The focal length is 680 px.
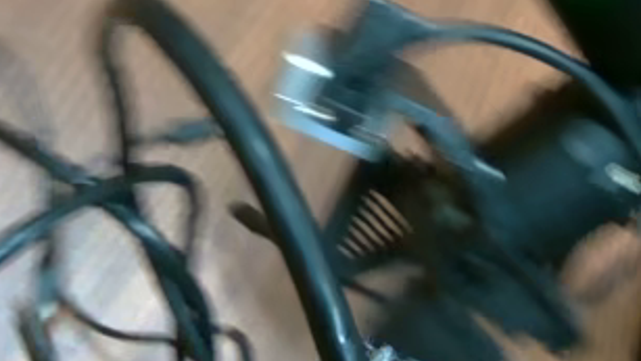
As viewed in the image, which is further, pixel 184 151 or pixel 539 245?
pixel 184 151

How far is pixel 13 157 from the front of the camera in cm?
40.8

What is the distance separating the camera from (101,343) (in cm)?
38.9

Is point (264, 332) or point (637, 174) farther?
point (264, 332)

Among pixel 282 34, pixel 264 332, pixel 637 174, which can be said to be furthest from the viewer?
pixel 282 34

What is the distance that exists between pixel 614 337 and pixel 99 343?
0.354m

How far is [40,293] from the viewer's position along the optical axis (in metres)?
0.389

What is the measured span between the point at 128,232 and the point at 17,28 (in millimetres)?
149

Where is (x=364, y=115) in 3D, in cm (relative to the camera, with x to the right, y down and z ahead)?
(1.4, -2.1, 21.5)

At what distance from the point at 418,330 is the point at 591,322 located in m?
0.344

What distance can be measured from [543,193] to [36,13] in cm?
35.4

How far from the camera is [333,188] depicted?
0.461 metres

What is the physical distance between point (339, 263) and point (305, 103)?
0.388 ft

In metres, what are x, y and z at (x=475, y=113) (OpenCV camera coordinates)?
(0.120, -0.052, 0.517)

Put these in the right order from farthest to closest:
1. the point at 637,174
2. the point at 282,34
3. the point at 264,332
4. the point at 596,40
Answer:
the point at 282,34 → the point at 264,332 → the point at 637,174 → the point at 596,40

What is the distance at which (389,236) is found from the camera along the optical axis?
30.2 centimetres

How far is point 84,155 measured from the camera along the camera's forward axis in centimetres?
42.1

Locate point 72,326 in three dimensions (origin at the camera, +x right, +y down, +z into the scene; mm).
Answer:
(-136, 80, 387)

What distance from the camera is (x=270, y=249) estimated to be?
435mm

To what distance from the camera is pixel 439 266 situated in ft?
0.684

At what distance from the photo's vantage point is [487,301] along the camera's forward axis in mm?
211

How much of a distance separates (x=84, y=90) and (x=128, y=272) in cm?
11.9

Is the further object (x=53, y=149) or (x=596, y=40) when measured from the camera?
(x=53, y=149)
